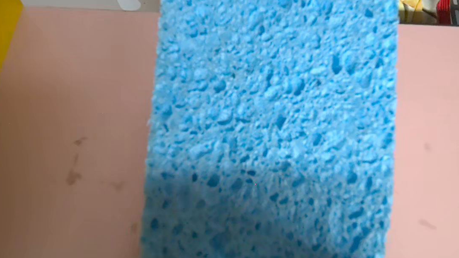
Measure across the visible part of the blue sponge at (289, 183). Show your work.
Real size ≈ 6.7 cm
Edge pixels: (146, 171), (392, 193)
Size in the image = √((392 − 146)² + (193 − 171)²) = 247 px
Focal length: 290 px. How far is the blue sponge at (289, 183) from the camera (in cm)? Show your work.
Depth = focal length × real size ÷ size in the image = 290 × 6.7 ÷ 247 = 7.9 cm
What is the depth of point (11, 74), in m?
0.128
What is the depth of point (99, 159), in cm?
11.8
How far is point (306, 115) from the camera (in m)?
0.079
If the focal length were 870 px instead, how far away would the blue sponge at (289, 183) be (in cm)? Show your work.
Depth = focal length × real size ÷ size in the image = 870 × 6.7 ÷ 247 = 23.6 cm
